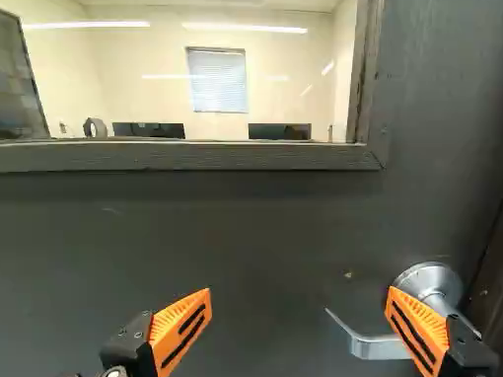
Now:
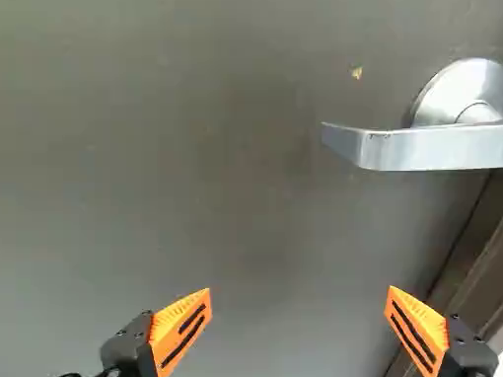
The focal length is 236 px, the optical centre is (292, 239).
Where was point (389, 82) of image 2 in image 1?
[370, 278]
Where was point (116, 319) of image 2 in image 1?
out of view
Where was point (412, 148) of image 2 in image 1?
[386, 348]
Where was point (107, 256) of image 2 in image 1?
out of view
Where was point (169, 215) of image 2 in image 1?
[205, 360]
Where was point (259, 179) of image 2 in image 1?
[277, 335]
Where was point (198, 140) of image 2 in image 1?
[236, 314]
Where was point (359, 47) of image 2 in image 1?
[349, 262]
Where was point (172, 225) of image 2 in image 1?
[206, 367]
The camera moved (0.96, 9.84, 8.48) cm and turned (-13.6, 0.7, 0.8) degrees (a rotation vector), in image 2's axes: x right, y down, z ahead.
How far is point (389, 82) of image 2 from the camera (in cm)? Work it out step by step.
Same point in image 1: (370, 278)
Lens distortion: small
With the camera's turn undone = (370, 278) rotated by (13.6, -0.7, -0.8) degrees = (366, 221)
Parallax in y = 221 − 82 = 139 px
Pixels from centre = 221 − 239 = -18 px
Depth = (focal length × move down − pixels from centre × move ahead) / parallax = (236 × 9.84 − (-18) × 8.48) / 139 = (2322.24 − (-152.64)) / 139 = 2474.88 / 139 = 17.8 cm
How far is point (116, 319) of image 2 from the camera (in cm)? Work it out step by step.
Same point in image 1: out of view, so can't triangulate
Depth by eye ≈ 29.2 cm
